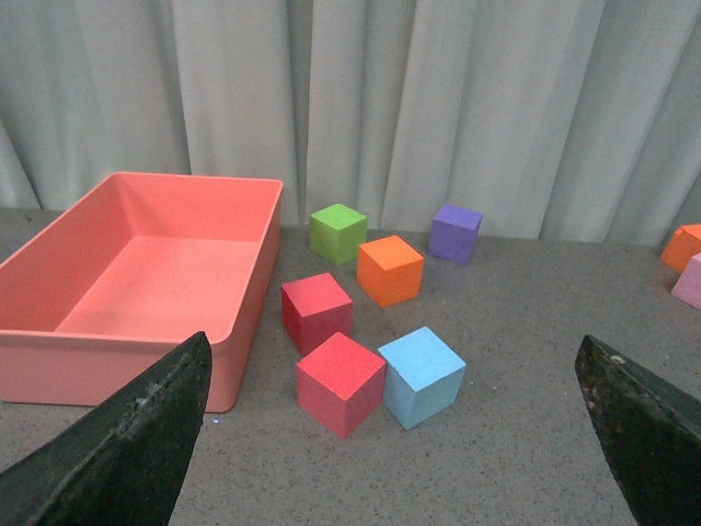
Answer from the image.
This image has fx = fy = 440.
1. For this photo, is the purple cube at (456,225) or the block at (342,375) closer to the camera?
The block.
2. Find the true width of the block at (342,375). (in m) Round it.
0.08 m.
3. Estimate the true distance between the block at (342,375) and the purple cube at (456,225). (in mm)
332 mm.
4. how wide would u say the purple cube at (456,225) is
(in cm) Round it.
7 cm.
